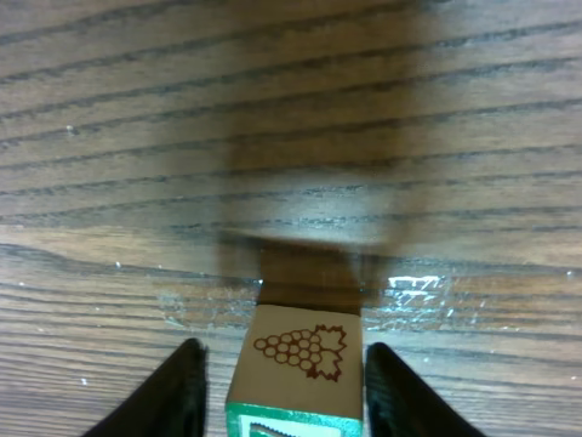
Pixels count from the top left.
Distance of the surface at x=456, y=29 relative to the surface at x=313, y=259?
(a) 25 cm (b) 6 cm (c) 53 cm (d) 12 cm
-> (b) 6 cm
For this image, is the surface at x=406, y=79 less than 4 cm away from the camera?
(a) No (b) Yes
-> (a) No
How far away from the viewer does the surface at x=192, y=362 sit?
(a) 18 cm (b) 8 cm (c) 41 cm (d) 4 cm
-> (b) 8 cm
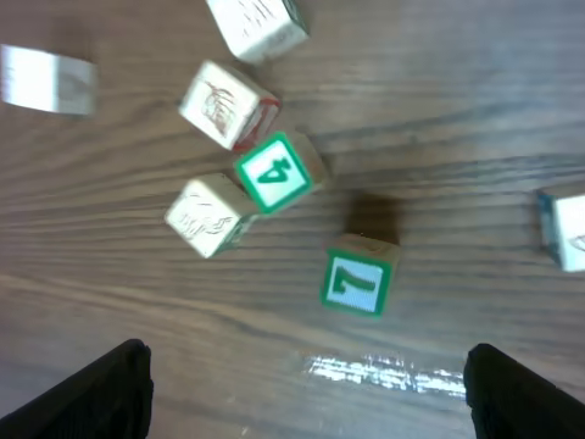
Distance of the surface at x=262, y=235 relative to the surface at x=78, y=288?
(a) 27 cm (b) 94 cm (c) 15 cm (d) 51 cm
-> (c) 15 cm
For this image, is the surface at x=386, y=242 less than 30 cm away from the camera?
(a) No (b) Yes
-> (b) Yes
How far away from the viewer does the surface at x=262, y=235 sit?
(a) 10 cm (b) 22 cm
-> (b) 22 cm
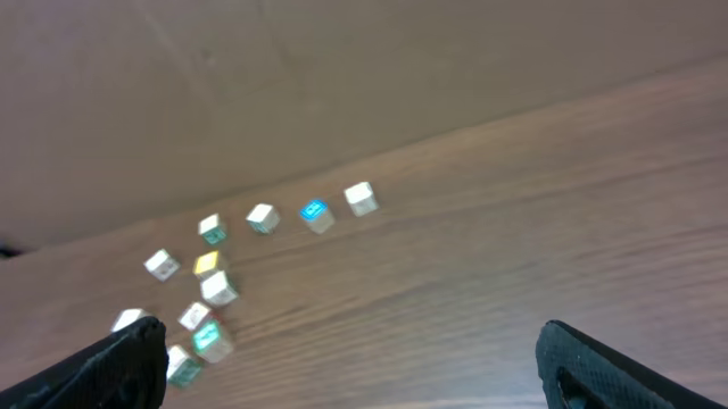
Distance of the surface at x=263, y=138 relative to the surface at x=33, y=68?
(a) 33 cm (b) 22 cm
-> (a) 33 cm
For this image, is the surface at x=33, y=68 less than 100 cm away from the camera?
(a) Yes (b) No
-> (a) Yes
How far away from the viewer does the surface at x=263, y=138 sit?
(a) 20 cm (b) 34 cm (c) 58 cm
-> (c) 58 cm
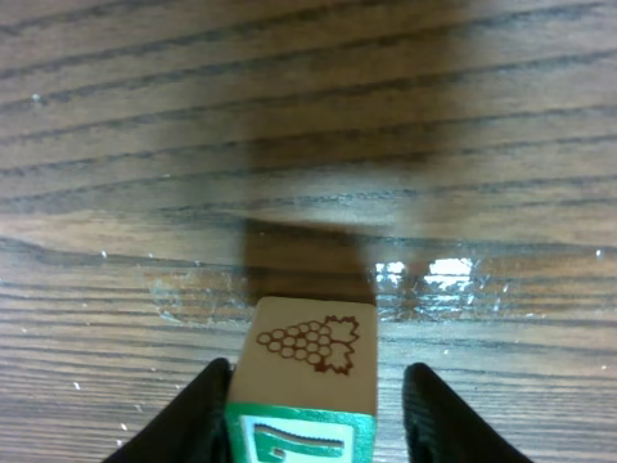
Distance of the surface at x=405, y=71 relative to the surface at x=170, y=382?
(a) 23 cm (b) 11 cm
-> (b) 11 cm
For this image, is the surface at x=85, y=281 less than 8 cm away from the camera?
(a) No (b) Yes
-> (a) No
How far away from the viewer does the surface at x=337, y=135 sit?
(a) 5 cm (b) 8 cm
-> (b) 8 cm
